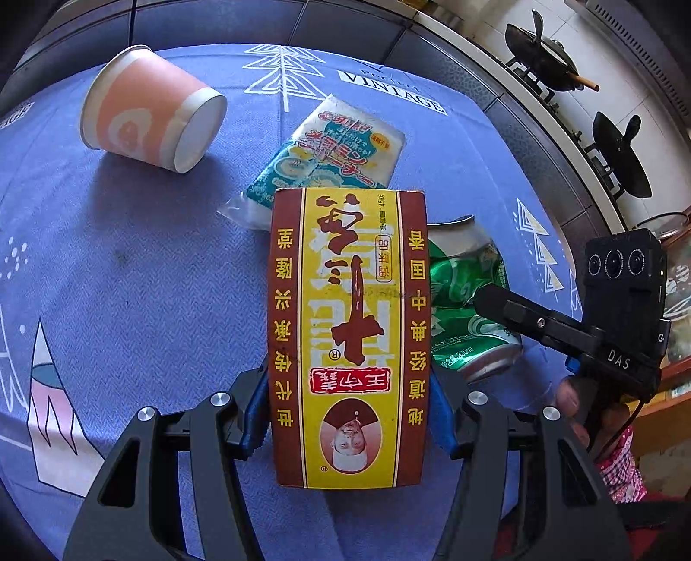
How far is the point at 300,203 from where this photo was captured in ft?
0.308

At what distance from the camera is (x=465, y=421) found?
67 mm

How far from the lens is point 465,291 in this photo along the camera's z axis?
0.138 meters

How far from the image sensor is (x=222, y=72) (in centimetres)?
17.4

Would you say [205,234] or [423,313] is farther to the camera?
[205,234]

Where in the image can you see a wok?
[544, 48]

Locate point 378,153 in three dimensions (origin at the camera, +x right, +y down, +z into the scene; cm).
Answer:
(1.7, -7.1, 13.4)

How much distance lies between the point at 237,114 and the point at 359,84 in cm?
16.1

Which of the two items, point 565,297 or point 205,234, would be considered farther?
point 565,297

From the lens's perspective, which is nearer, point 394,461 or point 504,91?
point 394,461

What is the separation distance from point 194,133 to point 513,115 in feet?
2.363

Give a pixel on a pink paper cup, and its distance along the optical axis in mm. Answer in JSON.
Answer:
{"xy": [151, 108], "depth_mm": 85}

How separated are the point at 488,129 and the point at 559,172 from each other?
0.321m

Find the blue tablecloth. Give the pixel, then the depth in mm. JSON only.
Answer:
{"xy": [130, 281], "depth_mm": 103}

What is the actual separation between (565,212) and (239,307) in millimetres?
747

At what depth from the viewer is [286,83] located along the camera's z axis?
0.193 meters

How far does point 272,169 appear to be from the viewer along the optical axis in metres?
0.118

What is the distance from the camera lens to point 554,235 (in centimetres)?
30.4

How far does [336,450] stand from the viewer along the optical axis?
0.081 m

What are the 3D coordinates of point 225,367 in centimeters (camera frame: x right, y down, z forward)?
(-5.7, 3.9, 11.1)
